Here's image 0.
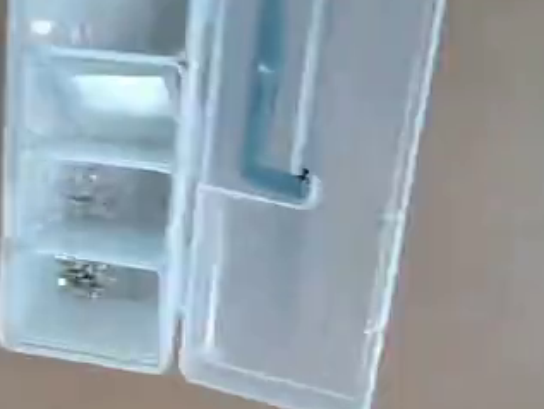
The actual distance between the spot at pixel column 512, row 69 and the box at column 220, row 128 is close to 19 cm.
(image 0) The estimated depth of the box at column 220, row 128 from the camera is 36 cm.
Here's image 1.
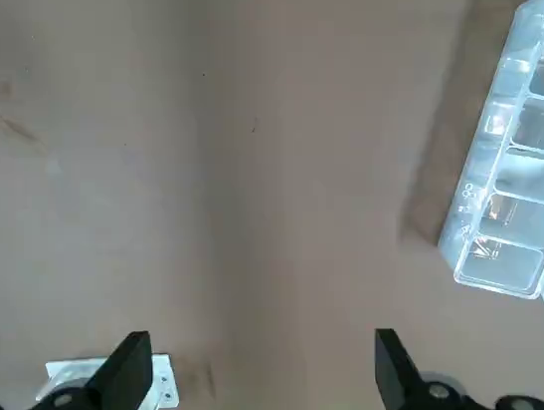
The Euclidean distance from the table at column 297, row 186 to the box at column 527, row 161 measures 30 cm.
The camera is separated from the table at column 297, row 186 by 56 cm.
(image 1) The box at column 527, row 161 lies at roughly 47 cm from the camera.
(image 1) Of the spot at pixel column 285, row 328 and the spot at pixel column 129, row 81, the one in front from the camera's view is the spot at pixel column 129, row 81.
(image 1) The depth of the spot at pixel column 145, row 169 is 57 cm.
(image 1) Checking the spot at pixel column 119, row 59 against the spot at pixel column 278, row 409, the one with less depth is the spot at pixel column 119, row 59.
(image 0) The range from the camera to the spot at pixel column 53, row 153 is 37 cm.
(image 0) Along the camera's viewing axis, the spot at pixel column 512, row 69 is 43 cm out.
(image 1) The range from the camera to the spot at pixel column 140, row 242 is 61 cm.
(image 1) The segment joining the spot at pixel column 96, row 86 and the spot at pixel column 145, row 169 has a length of 13 cm.
